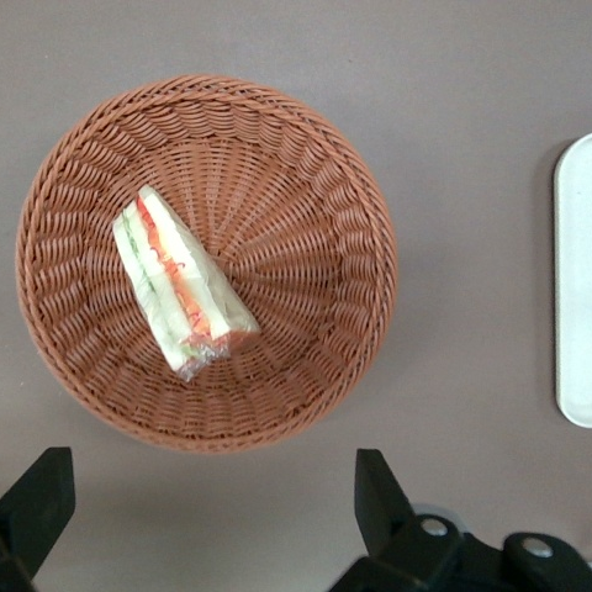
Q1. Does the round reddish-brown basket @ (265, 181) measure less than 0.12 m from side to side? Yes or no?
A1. No.

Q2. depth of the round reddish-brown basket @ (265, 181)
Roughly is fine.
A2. Looking through the camera, the round reddish-brown basket @ (265, 181) is about 39 cm away.

